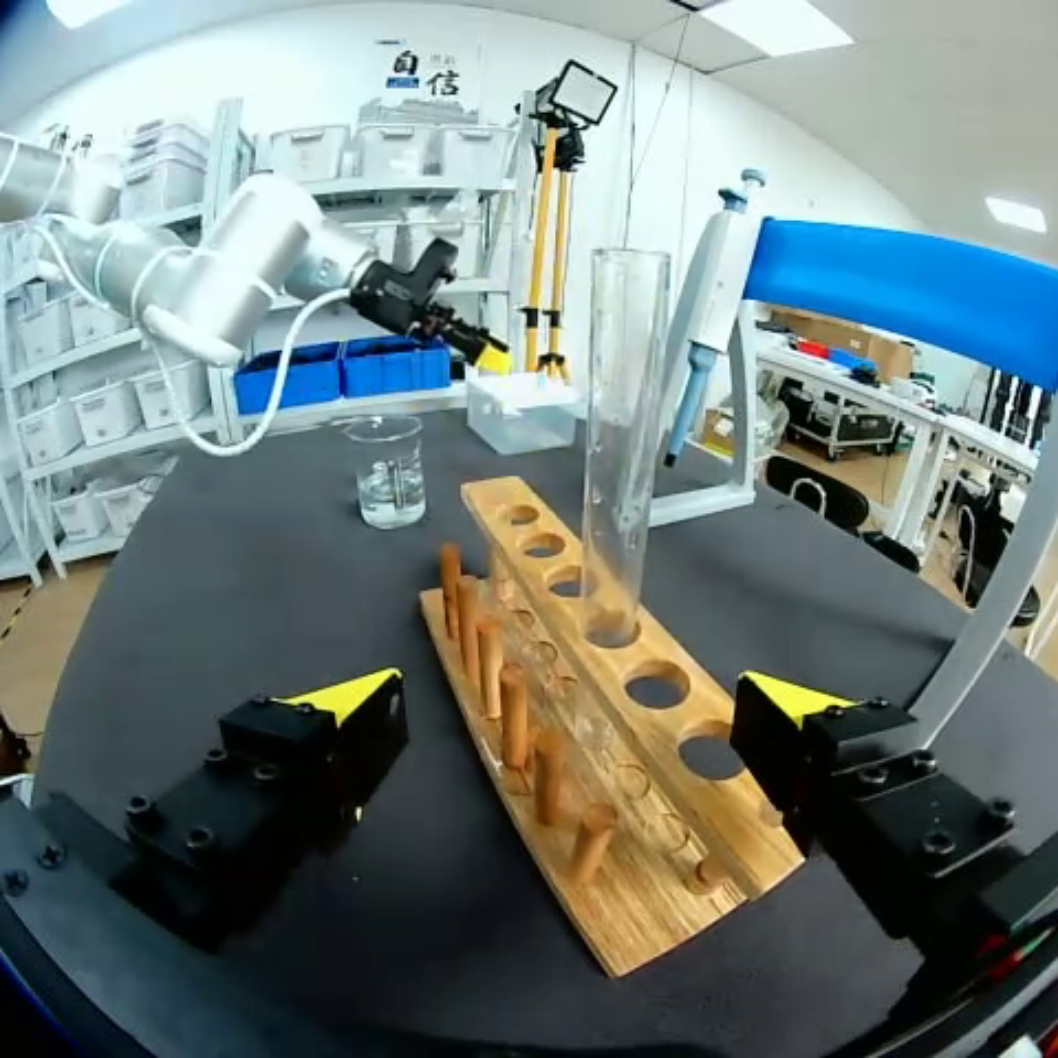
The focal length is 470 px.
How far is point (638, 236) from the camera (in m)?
2.34
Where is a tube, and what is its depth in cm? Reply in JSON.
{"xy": [631, 281], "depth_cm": 10.3}
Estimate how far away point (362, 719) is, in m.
0.09
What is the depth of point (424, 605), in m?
0.27
